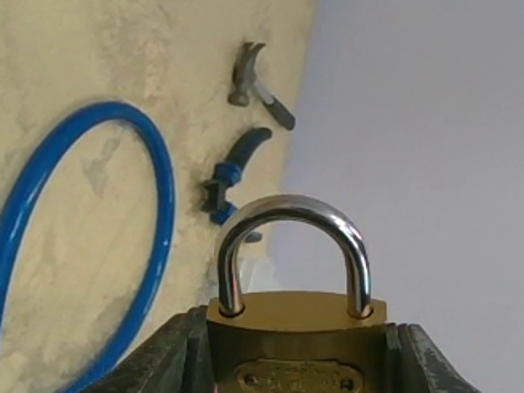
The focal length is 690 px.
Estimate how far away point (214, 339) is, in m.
0.133
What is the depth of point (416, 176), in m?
0.803
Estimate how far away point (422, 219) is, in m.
0.790
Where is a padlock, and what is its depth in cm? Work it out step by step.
Location: (296, 339)
Endpoints: (206, 316), (385, 316)
Size in pixels = 385 - 206 = 179 px
Actual size ≈ 3.5 cm
Depth = focal length × actual size / size in pixels = 690 × 3.5 / 179 = 13.5 cm
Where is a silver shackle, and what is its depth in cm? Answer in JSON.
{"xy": [283, 206], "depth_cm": 12.7}
